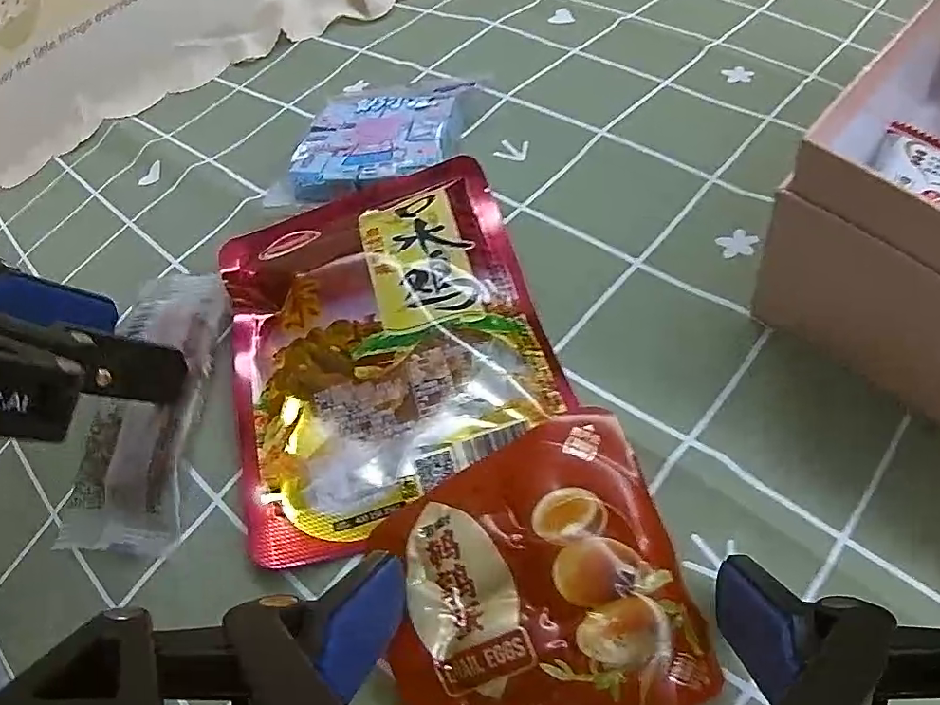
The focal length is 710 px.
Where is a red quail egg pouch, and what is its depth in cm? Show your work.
Pixel: (549, 594)
Edge pixels: (389, 663), (671, 542)
Apparent size = sqrt((671 - 389)**2 + (663 - 542)**2) = 307 px
Real size ~ 7.0 cm
Depth = focal length * real size / apparent size = 710 * 7.0 / 307 = 16.2 cm
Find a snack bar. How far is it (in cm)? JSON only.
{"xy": [140, 422], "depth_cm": 20.4}
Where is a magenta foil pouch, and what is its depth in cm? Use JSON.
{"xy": [387, 347], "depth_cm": 19.7}
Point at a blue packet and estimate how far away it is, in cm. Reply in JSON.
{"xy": [379, 137], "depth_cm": 25.4}
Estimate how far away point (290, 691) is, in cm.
7.0
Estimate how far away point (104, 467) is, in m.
0.197
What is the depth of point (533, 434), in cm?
17.2
